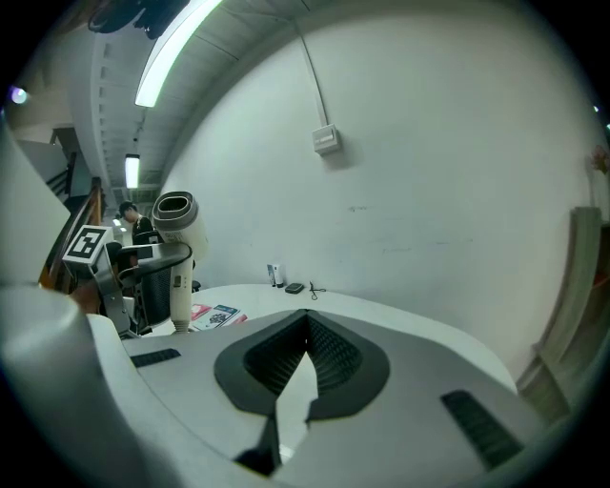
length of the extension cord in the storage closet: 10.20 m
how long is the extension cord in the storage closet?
10.20 m
Quick sanity check: the dryer located at 178,218 more than 100 mm out from the camera? Yes or no?
yes
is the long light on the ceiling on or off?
the ceiling light is on.
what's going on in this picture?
a fisheye view over a gripper shows a white table against a plain wall, with a pale hair dryer, some printed papers and a few small items, and a person in a cap in the background.
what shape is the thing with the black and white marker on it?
like a cube
